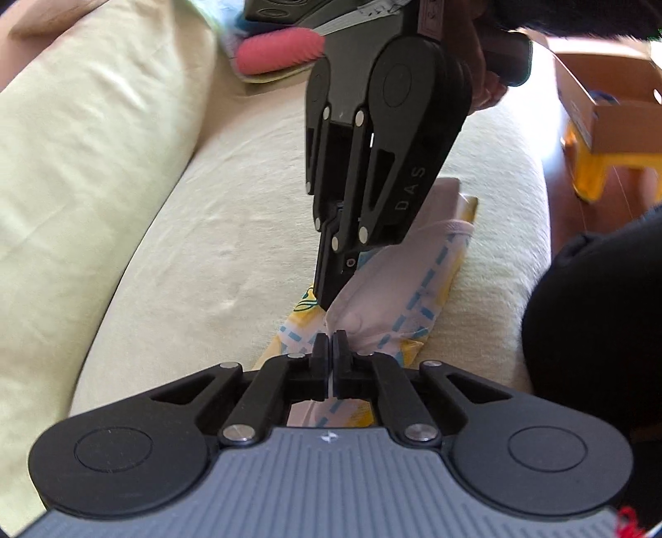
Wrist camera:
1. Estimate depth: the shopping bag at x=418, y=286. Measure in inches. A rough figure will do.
Close to 7 inches.
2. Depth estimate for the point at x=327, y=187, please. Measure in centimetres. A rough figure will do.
That's 16 centimetres.
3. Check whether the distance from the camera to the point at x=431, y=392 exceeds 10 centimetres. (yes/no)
no
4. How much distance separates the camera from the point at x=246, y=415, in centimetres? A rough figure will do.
It's roughly 7 centimetres from the lens.
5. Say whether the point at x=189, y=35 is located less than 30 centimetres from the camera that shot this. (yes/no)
no
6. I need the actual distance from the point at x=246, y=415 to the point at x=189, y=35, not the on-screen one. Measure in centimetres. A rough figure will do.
Somewhere around 70 centimetres.
